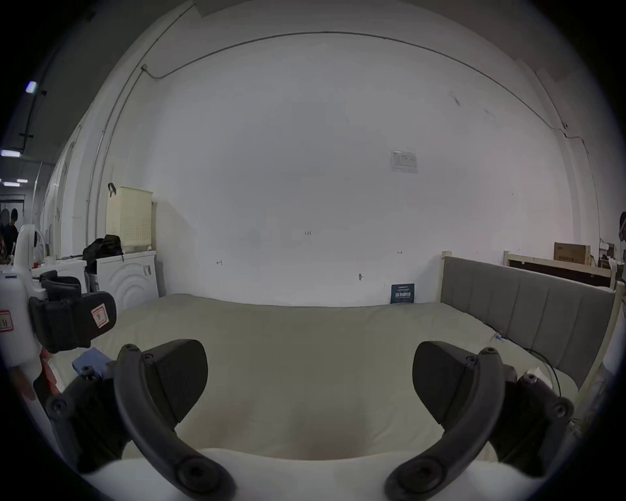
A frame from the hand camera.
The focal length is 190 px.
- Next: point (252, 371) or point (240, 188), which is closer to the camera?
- point (252, 371)
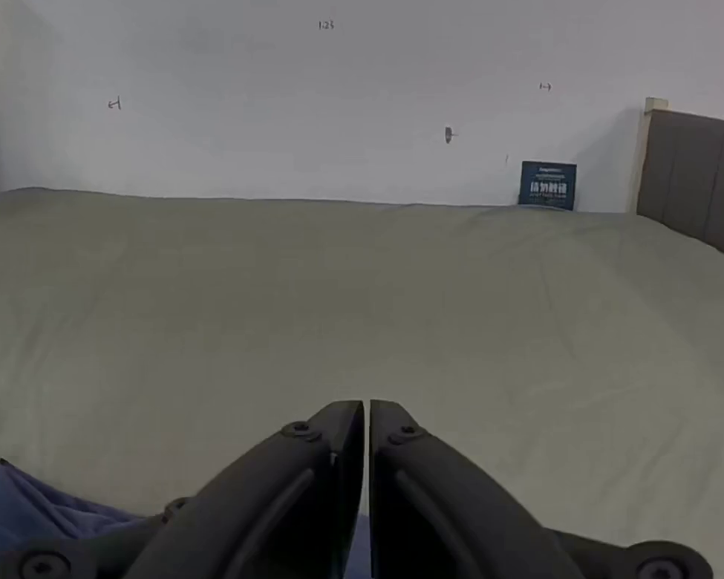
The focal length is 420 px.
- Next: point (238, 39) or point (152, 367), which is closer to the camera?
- point (152, 367)
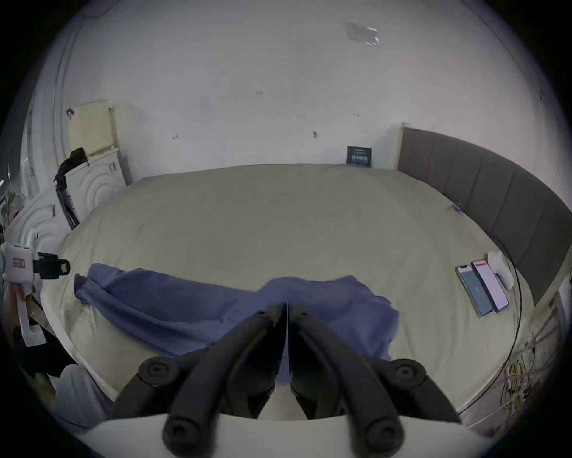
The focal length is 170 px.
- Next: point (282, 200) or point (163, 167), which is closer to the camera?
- point (282, 200)
